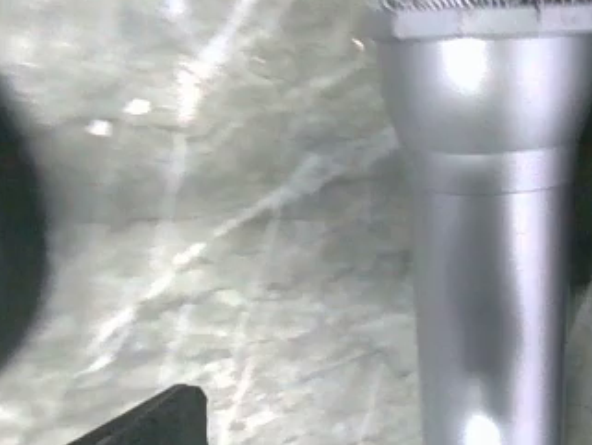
The additional distance from the camera to the spot at pixel x=235, y=431, beyond the spot at pixel x=561, y=300, is 0.05 m.
The range from the camera to the spot at pixel x=319, y=357 is 0.20 m.
The distance from the camera to the spot at pixel x=476, y=187 is 0.16 m.
The distance from the camera to the spot at pixel x=6, y=394 comes out to 0.22 m.
The distance of the spot at pixel x=65, y=39 from the spot at pixel x=6, y=394 is about 0.09 m.
As the crow flies, the spot at pixel x=319, y=357 to the spot at pixel x=476, y=187 is 0.07 m.
The camera sees the spot at pixel x=24, y=170 at a depth of 0.20 m.
The actual distance between the spot at pixel x=24, y=170 and the spot at pixel x=561, y=300 is close to 0.13 m.
